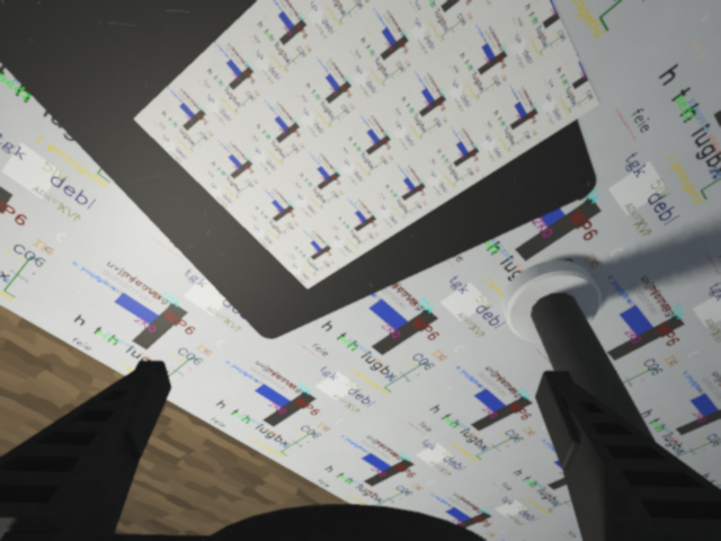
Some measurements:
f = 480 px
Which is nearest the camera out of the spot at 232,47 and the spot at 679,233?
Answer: The spot at 232,47
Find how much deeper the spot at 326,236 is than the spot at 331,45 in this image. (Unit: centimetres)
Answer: 9.2 centimetres
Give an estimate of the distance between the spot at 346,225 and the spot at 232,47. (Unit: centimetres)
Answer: 16.8 centimetres
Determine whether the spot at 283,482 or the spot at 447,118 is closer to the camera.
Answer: The spot at 447,118
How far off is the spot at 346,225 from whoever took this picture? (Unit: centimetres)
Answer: 43.2 centimetres
